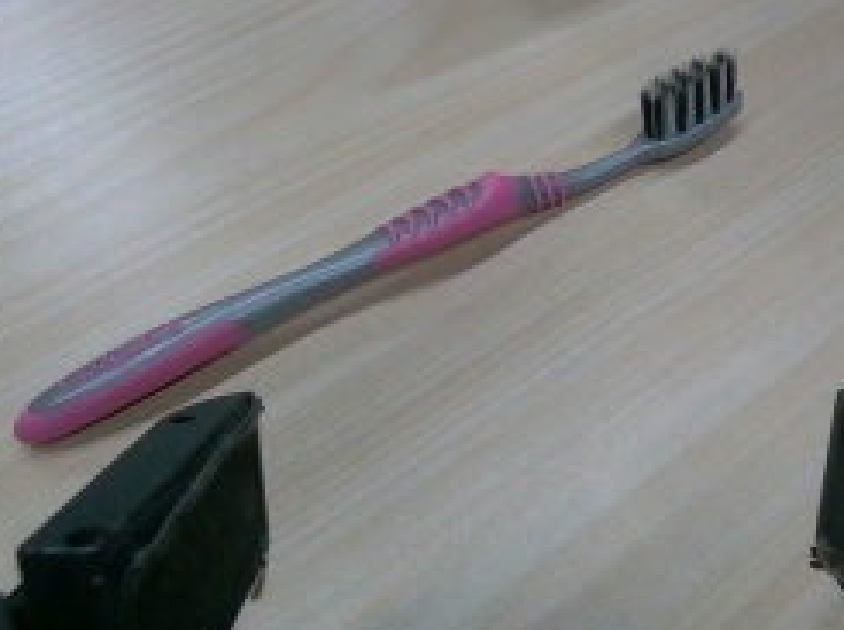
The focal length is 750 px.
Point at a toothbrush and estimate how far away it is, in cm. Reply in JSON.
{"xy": [394, 253], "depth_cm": 16.5}
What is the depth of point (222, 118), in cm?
20.6
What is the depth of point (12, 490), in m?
0.15
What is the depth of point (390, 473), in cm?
14.6
